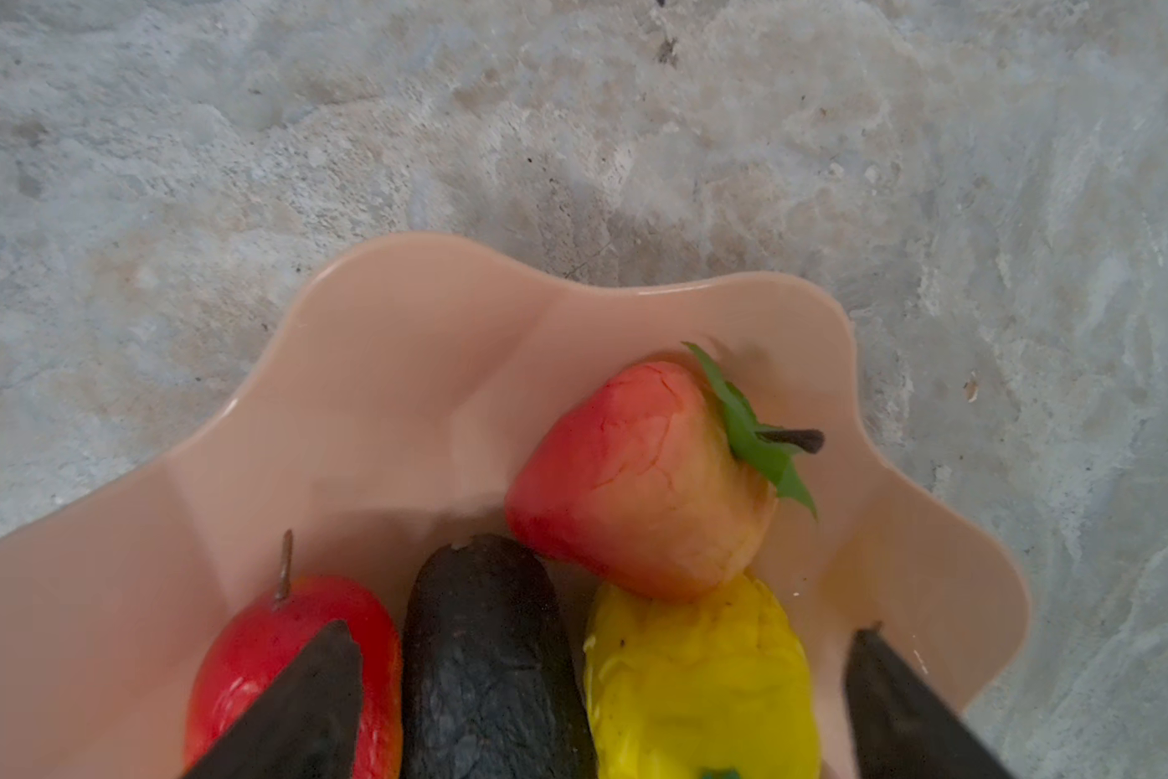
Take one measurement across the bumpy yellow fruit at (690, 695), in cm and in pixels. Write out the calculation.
Physical span ~ 5.0 cm
Edges: (587, 703), (809, 687)
Apparent span = sqrt((809 - 587)**2 + (703 - 687)**2) = 223 px
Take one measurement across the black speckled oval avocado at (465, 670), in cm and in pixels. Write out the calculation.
Physical span ~ 3.9 cm
Edges: (403, 670), (573, 670)
Apparent span = 573 - 403 = 170 px
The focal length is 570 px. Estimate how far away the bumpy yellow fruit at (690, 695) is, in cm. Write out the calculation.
Depth = focal length * physical span / apparent span = 570 * 5.0 / 223 = 12.8 cm
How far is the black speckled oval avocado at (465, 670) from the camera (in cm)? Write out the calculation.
Depth = focal length * physical span / apparent span = 570 * 3.9 / 170 = 13.1 cm
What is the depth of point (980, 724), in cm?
23.0
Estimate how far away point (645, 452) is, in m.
0.129
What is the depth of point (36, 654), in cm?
10.9
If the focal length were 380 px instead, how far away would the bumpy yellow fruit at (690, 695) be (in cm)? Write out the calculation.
Depth = focal length * physical span / apparent span = 380 * 5.0 / 223 = 8.5 cm
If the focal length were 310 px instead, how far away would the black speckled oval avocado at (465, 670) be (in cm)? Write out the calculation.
Depth = focal length * physical span / apparent span = 310 * 3.9 / 170 = 7.1 cm
